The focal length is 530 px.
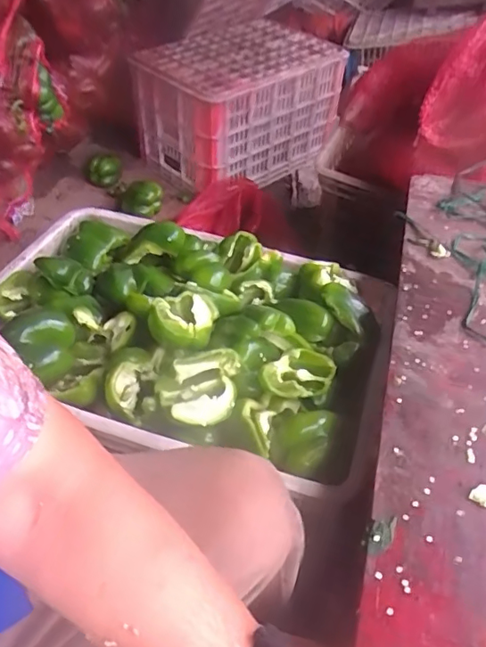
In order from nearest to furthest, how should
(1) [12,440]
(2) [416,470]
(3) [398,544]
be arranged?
(1) [12,440]
(3) [398,544]
(2) [416,470]

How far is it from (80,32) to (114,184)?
34.6 centimetres

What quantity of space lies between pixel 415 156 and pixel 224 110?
1.691ft

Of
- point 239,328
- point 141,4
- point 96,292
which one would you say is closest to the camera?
point 239,328

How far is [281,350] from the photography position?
2.090 ft

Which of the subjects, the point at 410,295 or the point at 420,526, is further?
the point at 410,295

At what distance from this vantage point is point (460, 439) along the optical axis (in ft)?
1.560

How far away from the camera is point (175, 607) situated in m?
0.243

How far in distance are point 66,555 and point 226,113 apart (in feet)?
3.904

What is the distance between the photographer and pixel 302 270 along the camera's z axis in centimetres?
73.7

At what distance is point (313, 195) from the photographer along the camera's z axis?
5.025 feet

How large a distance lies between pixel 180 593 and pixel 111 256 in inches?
22.69

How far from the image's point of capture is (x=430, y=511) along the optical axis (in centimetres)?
42.5

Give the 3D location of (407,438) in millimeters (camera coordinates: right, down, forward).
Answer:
(148, 103, 474)

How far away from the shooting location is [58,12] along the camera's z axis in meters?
1.146

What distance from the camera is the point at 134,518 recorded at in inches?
10.02

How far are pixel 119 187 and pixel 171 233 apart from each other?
712mm

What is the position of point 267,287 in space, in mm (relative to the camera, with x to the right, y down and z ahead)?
(32, -49, 712)

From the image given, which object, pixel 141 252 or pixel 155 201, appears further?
pixel 155 201

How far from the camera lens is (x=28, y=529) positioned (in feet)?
0.806

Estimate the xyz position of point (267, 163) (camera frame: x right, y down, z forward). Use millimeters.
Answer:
(67, -447, 1475)

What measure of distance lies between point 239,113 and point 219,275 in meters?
0.730

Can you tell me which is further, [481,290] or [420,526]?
[481,290]
